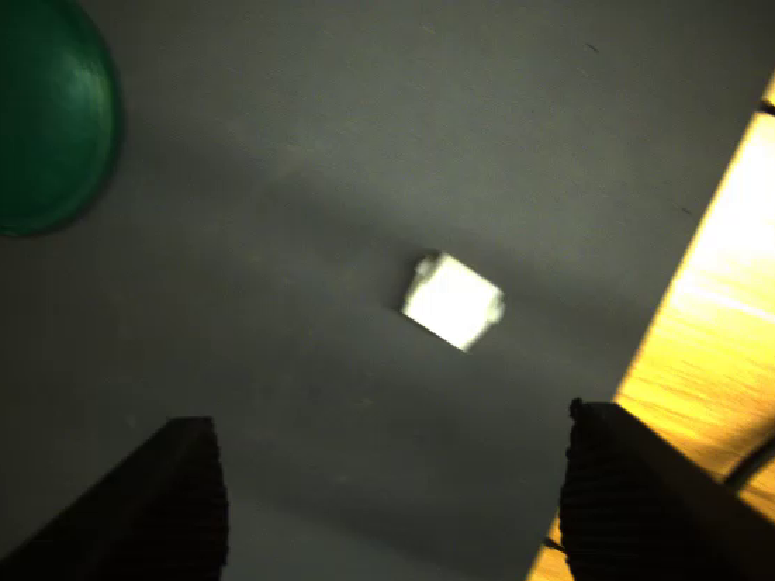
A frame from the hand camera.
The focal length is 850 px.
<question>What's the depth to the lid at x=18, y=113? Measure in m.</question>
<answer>Approximately 0.248 meters.</answer>
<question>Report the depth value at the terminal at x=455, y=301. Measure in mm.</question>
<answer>Roughly 252 millimeters from the viewpoint.</answer>
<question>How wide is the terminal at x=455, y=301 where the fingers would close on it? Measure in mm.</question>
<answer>It measures about 28 millimeters.</answer>
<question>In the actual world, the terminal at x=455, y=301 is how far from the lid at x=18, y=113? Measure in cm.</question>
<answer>I'd say 13.7 centimeters.</answer>
